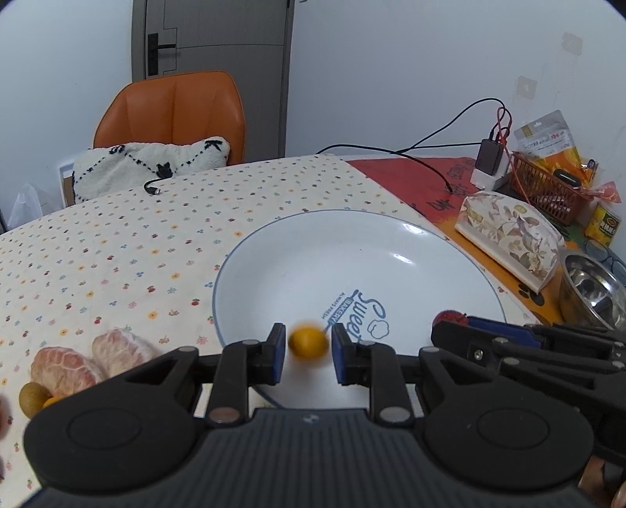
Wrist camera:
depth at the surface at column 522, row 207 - 0.259m.
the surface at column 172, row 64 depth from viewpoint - 1.097m.
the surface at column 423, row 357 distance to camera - 0.091m.
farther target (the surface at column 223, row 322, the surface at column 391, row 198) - The surface at column 391, row 198.
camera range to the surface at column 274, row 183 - 0.387m.
